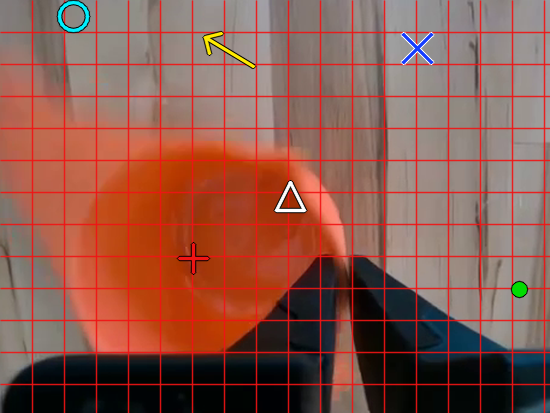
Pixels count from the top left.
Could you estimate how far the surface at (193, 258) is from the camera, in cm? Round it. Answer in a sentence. From the viewpoint of this photo, the surface at (193, 258) is 16 cm away.
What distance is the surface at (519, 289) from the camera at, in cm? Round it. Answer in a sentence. Looking through the camera, the surface at (519, 289) is about 15 cm away.
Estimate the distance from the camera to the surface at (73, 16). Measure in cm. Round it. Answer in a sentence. Measured from the camera, the surface at (73, 16) is 17 cm away.
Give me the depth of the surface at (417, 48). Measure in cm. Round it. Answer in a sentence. The camera's distance to the surface at (417, 48) comes out to 14 cm.
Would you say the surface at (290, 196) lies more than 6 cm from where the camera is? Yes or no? yes
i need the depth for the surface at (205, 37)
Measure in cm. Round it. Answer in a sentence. By my estimate, the surface at (205, 37) is 16 cm from the camera.
